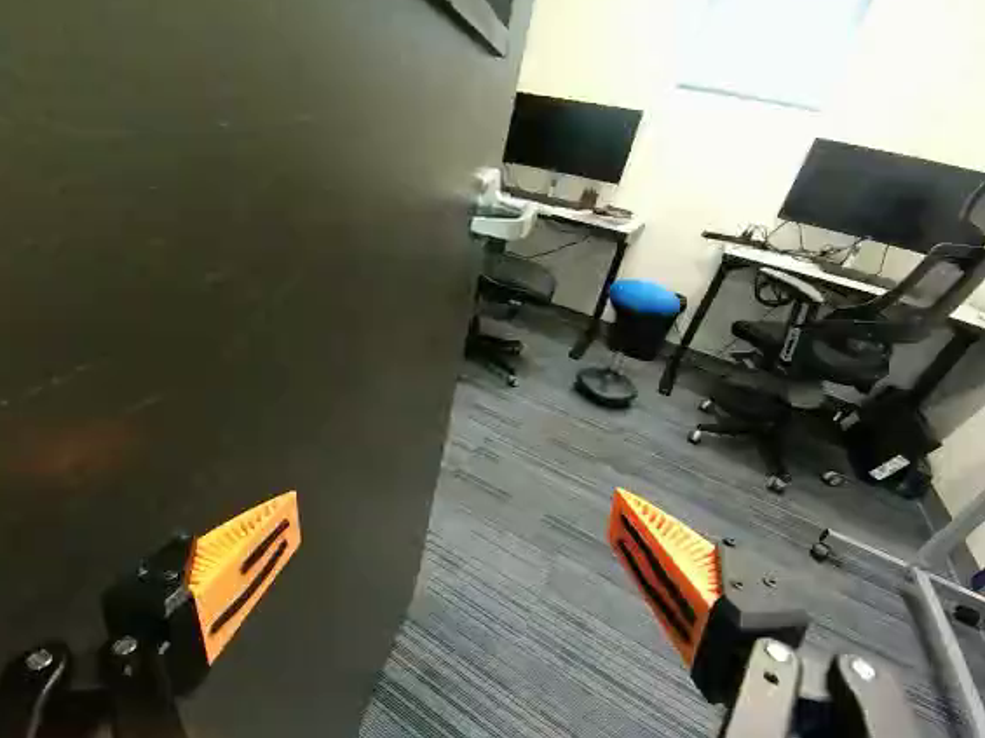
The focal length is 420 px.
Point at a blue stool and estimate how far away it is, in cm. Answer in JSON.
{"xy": [647, 309], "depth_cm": 180.2}
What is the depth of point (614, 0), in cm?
215.5
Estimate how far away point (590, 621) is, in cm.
116.0
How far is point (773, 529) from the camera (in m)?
1.568
